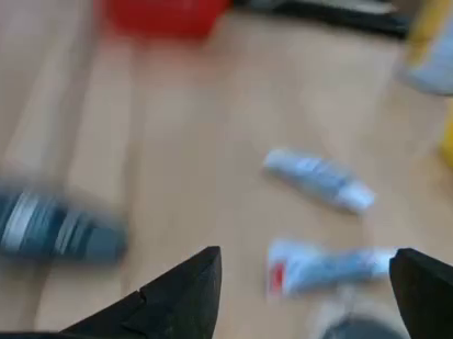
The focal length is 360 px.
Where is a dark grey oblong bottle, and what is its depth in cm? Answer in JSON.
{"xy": [23, 223], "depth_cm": 19.0}
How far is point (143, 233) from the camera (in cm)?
24.3
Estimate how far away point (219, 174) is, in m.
0.299
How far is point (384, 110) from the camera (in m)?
0.450
